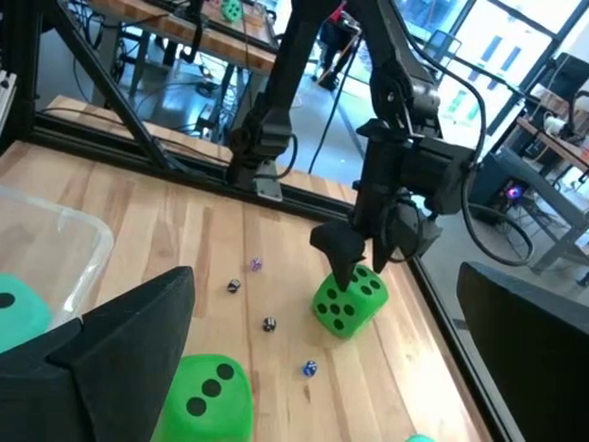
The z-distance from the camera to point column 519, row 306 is 8 centimetres.
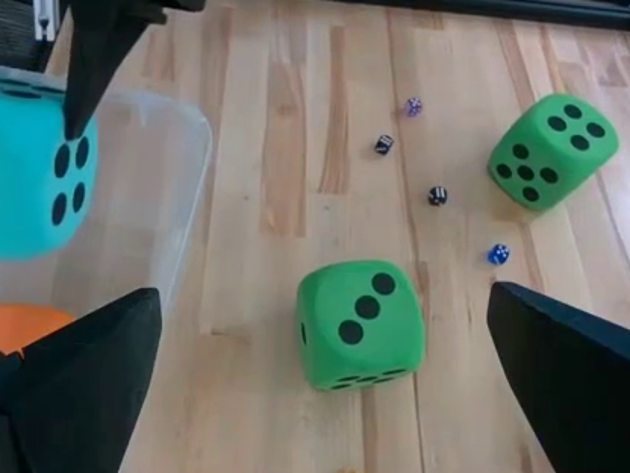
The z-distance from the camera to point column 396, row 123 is 53 centimetres.
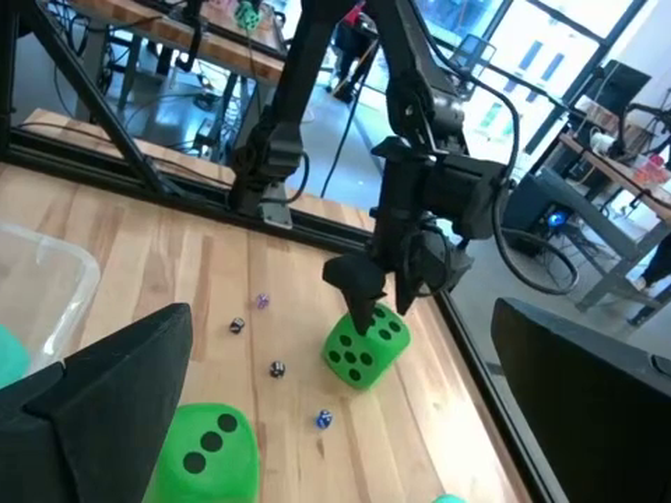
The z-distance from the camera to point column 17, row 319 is 44 centimetres.
